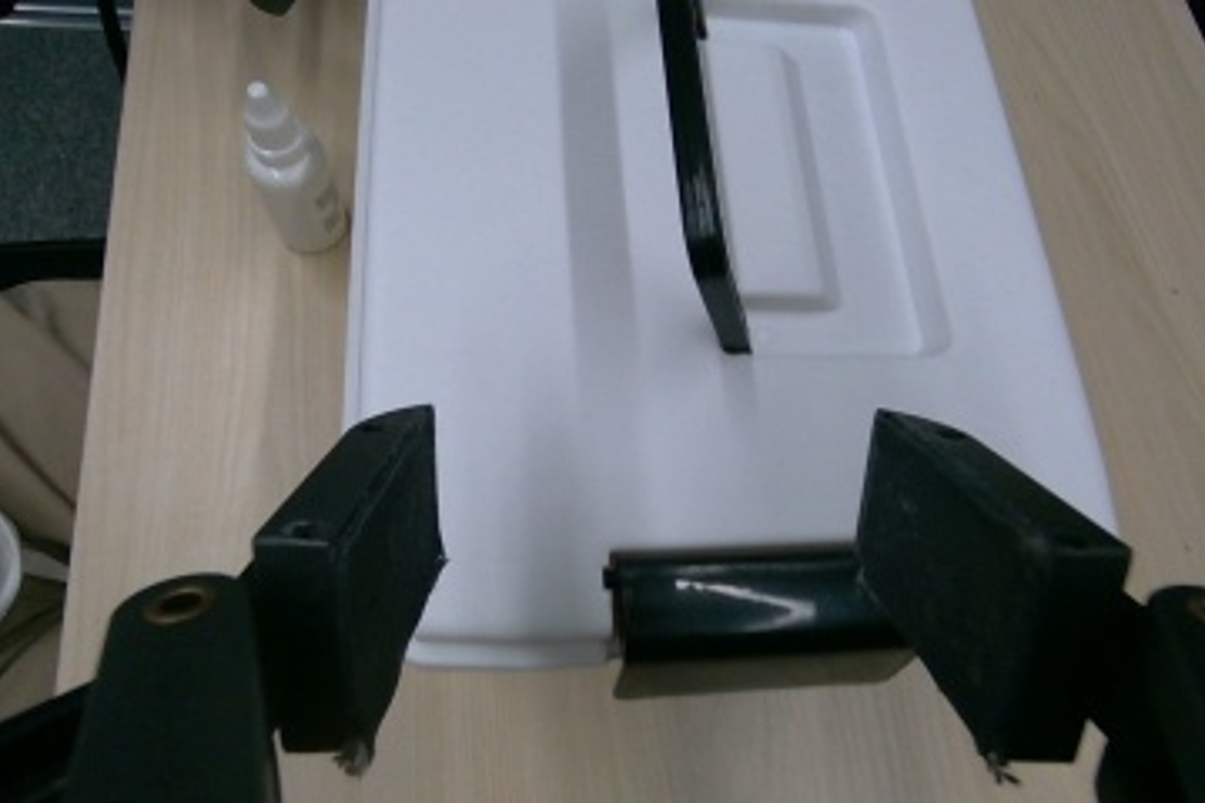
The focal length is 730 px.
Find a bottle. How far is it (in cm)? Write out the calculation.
Position in the image: (286, 158)
Endpoints: (254, 182), (320, 149)
Apparent span = sqrt((320 - 254)^2 + (182 - 149)^2) = 74 px
True span ≈ 2.8 cm
Distance = focal length * true span / apparent span = 730 * 2.8 / 74 = 27.6 cm
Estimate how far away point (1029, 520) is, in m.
0.07
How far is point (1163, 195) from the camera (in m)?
0.40
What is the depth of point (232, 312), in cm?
31.1
